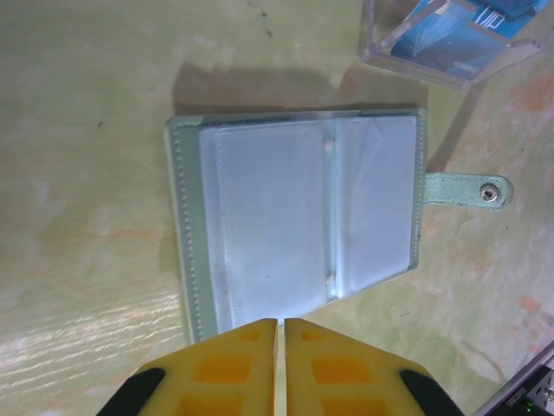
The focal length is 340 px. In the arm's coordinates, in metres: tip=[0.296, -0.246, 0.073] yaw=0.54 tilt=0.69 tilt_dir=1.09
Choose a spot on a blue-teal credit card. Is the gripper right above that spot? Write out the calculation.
Blue-teal credit card: at (443, 42)
Going straight down, the gripper lands at: (205, 262)
Offset right in the picture: about 0.126 m
Offset up in the picture: about 0.102 m
Picture right, in the arm's axes = (cos(yaw), sin(yaw)) = (cos(0.54), sin(0.54)) = (0.858, 0.514)
Picture up, in the arm's axes = (-sin(yaw), cos(yaw)) = (-0.514, 0.858)
Move = offset right * picture right + offset up * picture up = 0.126 * (0.858, 0.514) + 0.102 * (-0.514, 0.858) = (0.056, 0.152) m
Goal = tip + move = (0.296, -0.246) + (0.056, 0.152) = (0.352, -0.094) m
Distance to move = sqrt(0.056^2 + 0.152^2) = 0.162 m
Lined up (within 0.02 m)? 0.162 >= 0.02, so no
